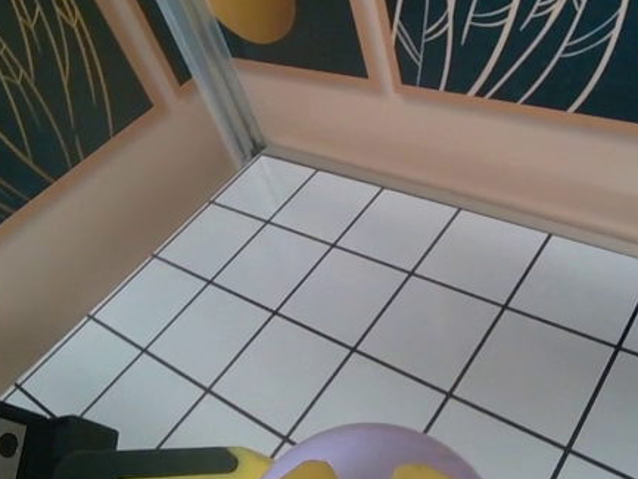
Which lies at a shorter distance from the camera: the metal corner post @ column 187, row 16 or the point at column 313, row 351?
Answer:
point at column 313, row 351
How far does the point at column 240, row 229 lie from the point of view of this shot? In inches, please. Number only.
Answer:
27.3
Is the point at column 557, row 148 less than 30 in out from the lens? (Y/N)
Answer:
Y
